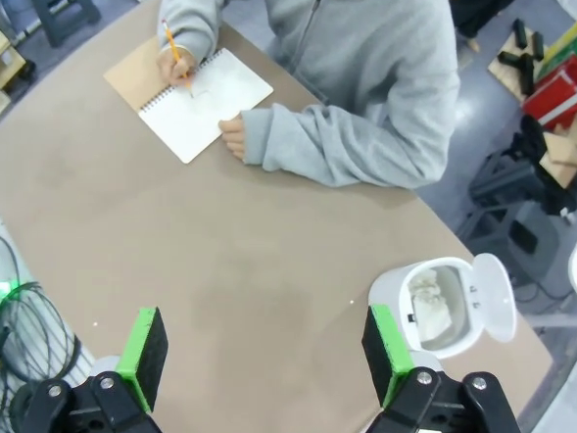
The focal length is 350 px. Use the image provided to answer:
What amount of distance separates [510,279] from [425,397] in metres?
1.49

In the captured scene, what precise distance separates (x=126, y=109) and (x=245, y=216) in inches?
12.03

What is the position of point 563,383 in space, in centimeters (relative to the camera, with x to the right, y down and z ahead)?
(151.4, 90.2, 137.4)

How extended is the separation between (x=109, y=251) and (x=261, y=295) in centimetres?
26.2

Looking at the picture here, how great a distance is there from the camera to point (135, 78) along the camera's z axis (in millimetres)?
608

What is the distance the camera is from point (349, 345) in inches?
21.18

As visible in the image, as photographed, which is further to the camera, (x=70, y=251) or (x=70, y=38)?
(x=70, y=38)

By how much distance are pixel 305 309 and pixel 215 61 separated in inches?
18.83

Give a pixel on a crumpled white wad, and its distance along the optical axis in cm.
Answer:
(431,302), 46.2 cm

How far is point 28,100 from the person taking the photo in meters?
0.58

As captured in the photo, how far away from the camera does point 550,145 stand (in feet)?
3.81

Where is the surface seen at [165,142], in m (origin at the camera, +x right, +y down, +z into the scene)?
(-0.213, -0.129, 0.584)

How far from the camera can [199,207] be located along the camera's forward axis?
56.6 cm

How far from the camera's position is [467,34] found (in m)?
1.77

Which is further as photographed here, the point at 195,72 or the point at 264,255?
the point at 195,72

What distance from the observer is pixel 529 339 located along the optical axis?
568mm

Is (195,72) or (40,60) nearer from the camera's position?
(195,72)

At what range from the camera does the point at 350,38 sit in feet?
1.74
